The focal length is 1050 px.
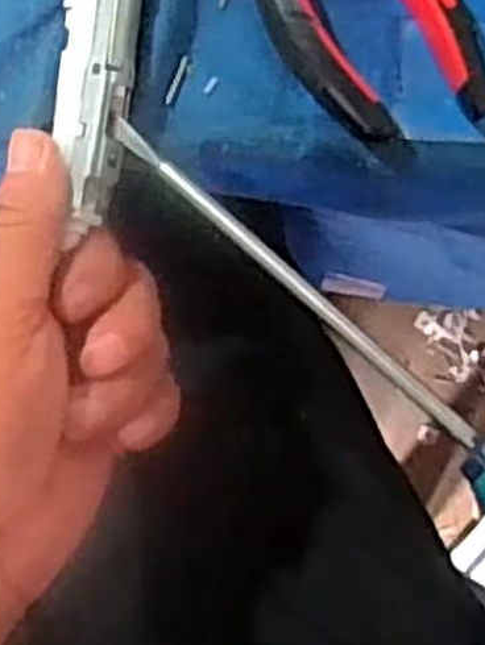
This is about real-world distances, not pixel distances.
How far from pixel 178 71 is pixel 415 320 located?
2.230 ft

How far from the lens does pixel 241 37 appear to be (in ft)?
1.126

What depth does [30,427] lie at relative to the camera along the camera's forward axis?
0.298 meters

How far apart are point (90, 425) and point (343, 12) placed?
157 mm

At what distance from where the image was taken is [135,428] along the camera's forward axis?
33.0cm

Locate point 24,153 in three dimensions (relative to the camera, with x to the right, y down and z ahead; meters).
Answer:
(-0.067, -0.051, 0.314)

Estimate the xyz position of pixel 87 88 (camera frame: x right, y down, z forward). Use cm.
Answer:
(-4.8, -7.3, 31.9)

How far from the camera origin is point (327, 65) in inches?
12.99

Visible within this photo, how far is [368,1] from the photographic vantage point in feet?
1.134

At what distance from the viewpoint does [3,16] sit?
1.097 ft

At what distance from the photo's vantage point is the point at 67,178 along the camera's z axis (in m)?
0.316

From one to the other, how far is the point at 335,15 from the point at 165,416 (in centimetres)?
14.2

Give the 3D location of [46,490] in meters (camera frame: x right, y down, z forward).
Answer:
(-0.056, 0.047, 0.311)

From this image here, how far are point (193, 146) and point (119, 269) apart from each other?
4.7 centimetres

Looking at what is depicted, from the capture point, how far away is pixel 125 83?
324 millimetres

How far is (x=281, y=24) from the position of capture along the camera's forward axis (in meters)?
0.331
